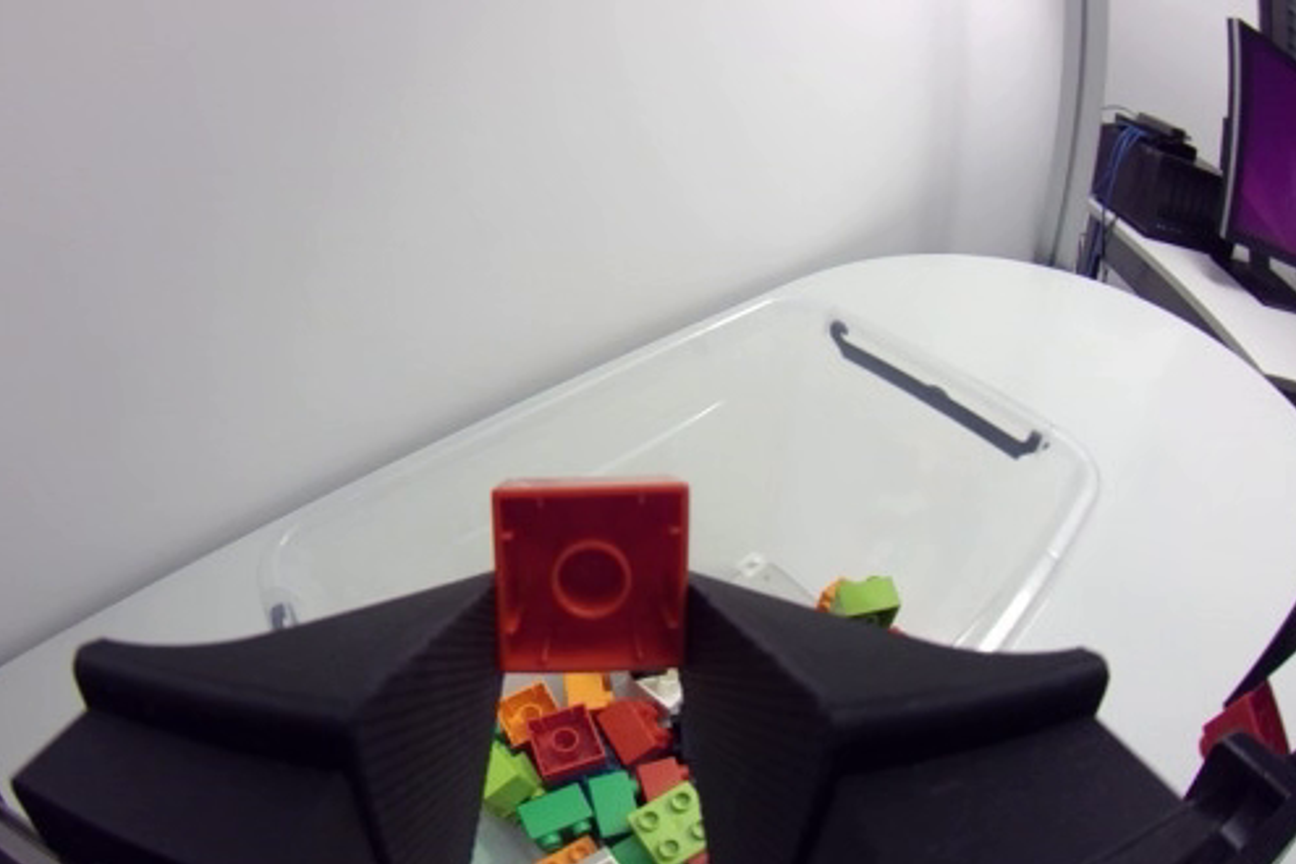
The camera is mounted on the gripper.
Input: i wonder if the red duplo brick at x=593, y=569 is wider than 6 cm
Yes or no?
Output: no
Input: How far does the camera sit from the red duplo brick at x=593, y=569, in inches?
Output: Looks like 3.8 in.
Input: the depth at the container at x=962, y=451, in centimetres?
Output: I'd say 23.1 cm.
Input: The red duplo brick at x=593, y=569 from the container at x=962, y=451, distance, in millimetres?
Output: Looks like 216 mm.
